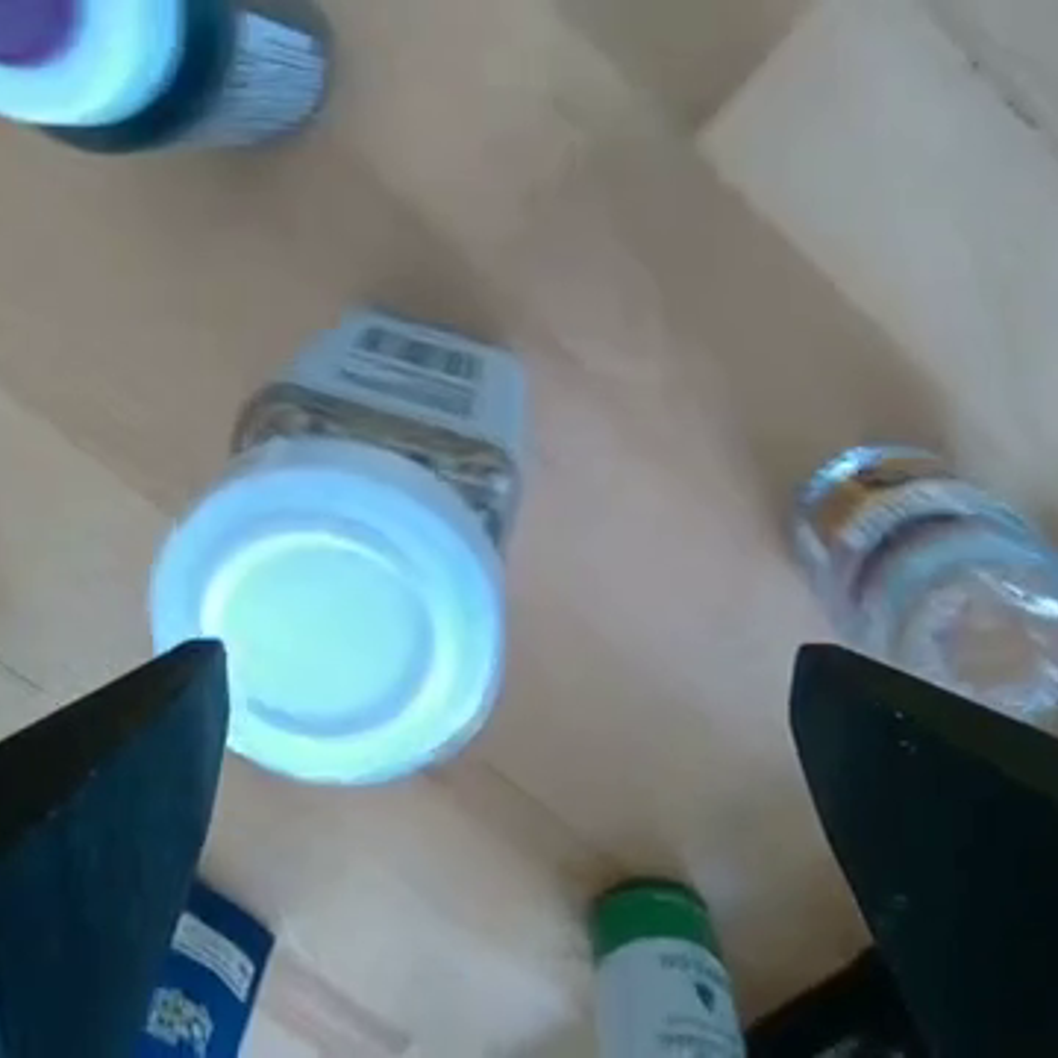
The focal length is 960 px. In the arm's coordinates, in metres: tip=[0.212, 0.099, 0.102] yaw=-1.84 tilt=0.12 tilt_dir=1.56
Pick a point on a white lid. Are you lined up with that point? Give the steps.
White lid: at (327, 568)
Spot straight below the gripper: (538, 410)
Offset right in the image ≈ -0.024 m
Offset up in the image ≈ 0.010 m (measured parallel to the ground, though from here the point appears below the landing spot)
Image right, in the arm's axes = (cos(yaw), sin(yaw)) = (cos(-1.84), sin(-1.84)) = (-0.266, -0.964)
Image up, in the arm's axes = (-sin(yaw), cos(yaw)) = (0.964, -0.266)
Move = offset right × image right + offset up × image up = -0.024 × (-0.266, -0.964) + 0.010 × (0.964, -0.266) = (0.016, 0.020) m
Goal = tip + move = (0.212, 0.099) + (0.016, 0.020) = (0.228, 0.119) m
Length of the move = √(0.016² + 0.020²) = 0.026 m
Lined up (within 0.02 m)? 0.026 ≥ 0.02, so no
